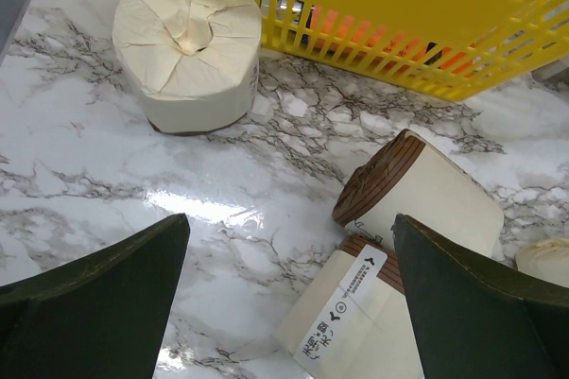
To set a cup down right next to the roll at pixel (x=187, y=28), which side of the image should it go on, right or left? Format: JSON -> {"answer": "left"}
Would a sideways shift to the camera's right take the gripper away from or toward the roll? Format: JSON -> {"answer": "away from"}
